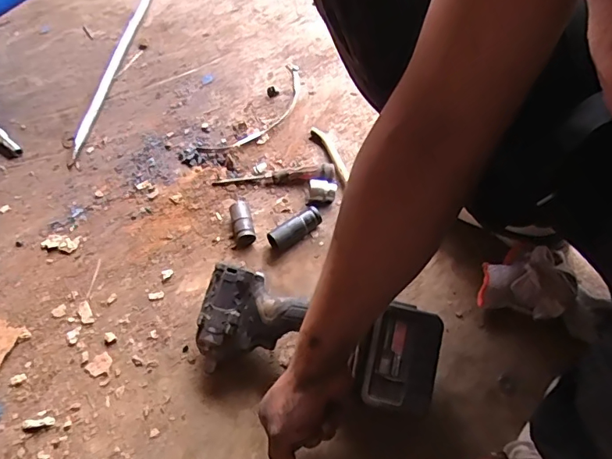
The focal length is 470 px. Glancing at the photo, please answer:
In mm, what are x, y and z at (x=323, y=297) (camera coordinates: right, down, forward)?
(15, 59, 409)

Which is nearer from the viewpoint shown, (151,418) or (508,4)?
(508,4)

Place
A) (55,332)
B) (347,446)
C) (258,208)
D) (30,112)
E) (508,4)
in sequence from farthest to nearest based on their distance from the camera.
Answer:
(30,112) > (258,208) > (55,332) > (347,446) > (508,4)

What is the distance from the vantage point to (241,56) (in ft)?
2.964

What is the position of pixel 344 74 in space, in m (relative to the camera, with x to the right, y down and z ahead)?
(0.070, -0.284, 0.863)

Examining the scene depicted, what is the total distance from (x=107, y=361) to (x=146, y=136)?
1.284 feet

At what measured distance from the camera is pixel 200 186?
2.393ft

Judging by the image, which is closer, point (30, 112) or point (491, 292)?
point (491, 292)

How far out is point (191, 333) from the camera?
0.595m

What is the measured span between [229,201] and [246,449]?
1.156 ft

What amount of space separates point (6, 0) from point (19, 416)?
0.641m

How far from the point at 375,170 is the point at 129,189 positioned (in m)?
0.493

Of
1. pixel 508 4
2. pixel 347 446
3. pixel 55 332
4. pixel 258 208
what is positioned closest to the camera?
pixel 508 4

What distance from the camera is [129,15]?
0.993 m

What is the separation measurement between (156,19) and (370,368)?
0.849 metres

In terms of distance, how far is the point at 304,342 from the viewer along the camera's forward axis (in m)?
0.426

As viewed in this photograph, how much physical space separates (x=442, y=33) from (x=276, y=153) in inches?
18.87

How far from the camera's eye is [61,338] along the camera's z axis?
1.930ft

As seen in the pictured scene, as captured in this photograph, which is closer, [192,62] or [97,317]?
[97,317]

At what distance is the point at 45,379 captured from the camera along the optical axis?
1.835 feet

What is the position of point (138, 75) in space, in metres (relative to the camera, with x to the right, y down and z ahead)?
(-0.319, -0.293, 0.885)

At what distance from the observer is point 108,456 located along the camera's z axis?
0.512 meters

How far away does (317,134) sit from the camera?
2.539ft
